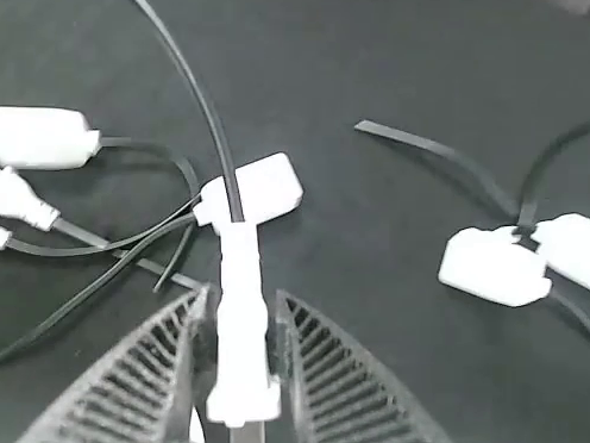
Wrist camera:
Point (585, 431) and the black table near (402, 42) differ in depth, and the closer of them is point (585, 431).
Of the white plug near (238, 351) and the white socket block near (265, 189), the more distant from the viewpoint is the white socket block.
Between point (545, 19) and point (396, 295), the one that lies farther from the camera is point (545, 19).
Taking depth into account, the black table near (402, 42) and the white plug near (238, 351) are 287mm apart.
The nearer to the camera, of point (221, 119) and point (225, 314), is point (225, 314).
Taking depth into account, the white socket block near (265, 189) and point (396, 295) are 94mm apart.
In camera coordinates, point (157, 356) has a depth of 103mm.
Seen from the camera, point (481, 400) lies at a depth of 294mm.
